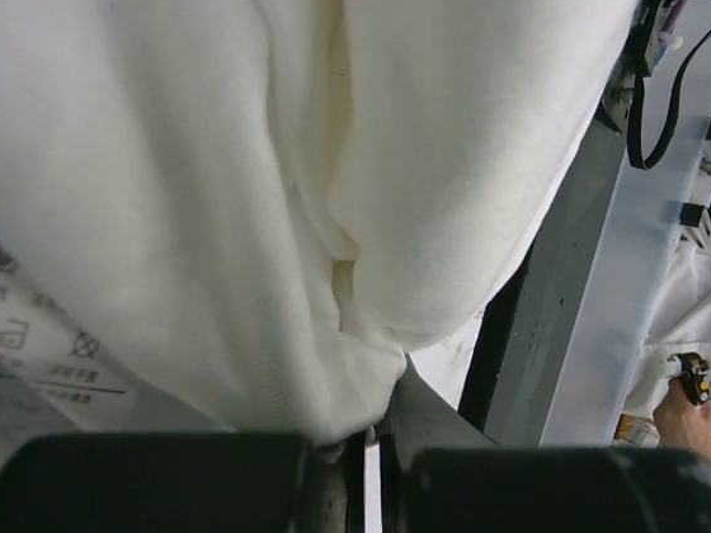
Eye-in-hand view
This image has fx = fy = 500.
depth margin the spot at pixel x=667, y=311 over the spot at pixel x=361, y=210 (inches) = 35.2
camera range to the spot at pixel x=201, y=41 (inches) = 2.8
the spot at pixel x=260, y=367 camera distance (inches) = 3.1
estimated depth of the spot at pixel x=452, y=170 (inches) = 2.9
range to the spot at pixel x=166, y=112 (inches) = 2.9
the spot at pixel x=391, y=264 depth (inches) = 3.2
